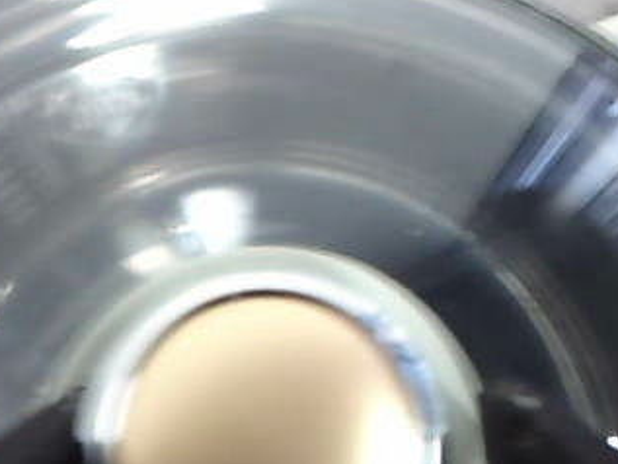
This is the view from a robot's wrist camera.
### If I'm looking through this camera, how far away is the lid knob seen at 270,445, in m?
0.115 meters

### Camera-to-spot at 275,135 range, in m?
0.229 meters

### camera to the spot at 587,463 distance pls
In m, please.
0.102 meters

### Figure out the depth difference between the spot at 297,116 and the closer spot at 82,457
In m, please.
0.107 meters

